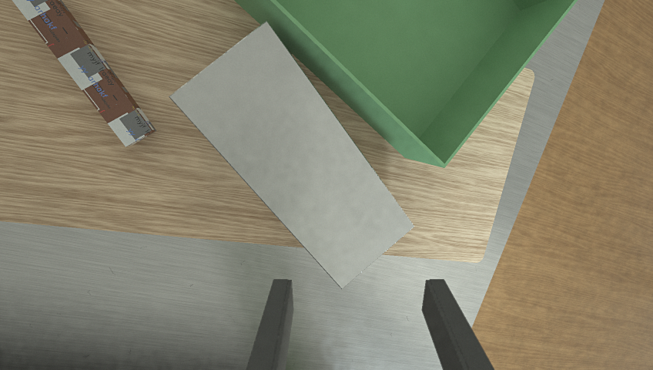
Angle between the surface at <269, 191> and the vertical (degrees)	90
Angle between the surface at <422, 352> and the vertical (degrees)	90
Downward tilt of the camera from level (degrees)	71
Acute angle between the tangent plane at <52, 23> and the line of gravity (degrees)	90
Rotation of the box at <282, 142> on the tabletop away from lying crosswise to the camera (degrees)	52
